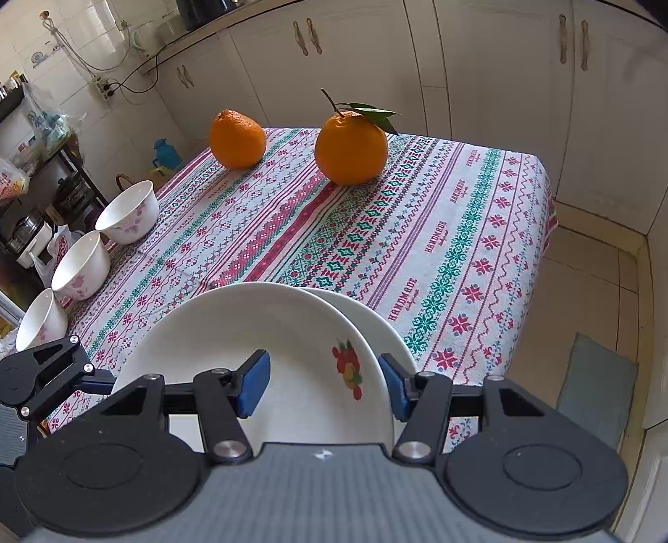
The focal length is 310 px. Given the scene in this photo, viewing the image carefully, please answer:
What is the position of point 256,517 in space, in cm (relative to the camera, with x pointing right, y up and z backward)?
(-1.2, -3.9, -3.7)

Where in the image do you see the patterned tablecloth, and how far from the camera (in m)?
[460,233], 0.264 m

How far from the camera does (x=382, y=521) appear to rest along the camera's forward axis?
0.123 feet

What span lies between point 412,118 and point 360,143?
0.79 metres

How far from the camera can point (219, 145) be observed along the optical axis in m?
0.40

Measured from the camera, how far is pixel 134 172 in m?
1.56

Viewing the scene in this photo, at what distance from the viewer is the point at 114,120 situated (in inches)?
52.79

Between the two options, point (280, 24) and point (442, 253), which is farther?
point (280, 24)

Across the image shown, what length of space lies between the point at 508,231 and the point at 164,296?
13.94 inches

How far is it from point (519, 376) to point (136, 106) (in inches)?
86.73

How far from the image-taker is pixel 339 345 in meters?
0.14

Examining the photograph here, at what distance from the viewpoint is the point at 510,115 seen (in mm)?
730

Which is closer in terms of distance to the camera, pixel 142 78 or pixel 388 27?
pixel 388 27

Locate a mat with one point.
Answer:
(594, 376)

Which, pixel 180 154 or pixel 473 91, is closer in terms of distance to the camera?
pixel 473 91

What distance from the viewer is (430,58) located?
0.73m

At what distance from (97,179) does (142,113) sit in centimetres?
48.2

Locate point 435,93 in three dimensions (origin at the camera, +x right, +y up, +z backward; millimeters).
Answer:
(316, 553, -821)

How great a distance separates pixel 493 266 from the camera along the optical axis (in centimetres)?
23.2
